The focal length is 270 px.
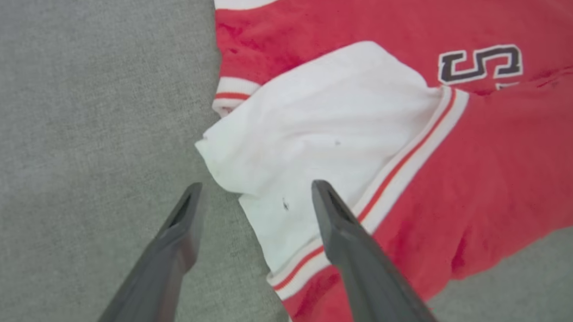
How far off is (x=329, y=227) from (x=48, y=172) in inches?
7.37

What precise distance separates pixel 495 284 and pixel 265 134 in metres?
0.170

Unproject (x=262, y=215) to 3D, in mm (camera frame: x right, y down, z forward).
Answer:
(-14, 33, 164)

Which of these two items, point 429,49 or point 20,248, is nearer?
point 20,248

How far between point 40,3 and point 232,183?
0.728 ft

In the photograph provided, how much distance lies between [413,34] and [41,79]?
10.90 inches

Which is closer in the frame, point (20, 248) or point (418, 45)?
point (20, 248)

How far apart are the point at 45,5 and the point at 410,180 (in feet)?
0.999

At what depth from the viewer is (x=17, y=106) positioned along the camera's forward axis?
170mm

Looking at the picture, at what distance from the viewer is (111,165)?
0.540 feet

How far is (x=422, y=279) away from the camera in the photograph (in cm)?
16.4

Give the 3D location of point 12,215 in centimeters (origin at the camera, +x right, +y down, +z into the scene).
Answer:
(-17.9, 3.6, 15.6)

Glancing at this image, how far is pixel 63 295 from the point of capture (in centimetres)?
14.9

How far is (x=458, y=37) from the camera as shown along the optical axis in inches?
8.04

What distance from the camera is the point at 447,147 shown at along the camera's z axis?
181 mm

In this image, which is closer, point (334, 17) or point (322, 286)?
point (322, 286)

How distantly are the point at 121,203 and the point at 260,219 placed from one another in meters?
0.088

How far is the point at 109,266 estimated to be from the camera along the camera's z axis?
154mm

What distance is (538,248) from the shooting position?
0.182 metres

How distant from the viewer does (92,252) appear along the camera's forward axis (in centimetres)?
15.5

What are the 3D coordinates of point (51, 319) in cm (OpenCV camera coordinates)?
(-13.9, 9.6, 14.7)
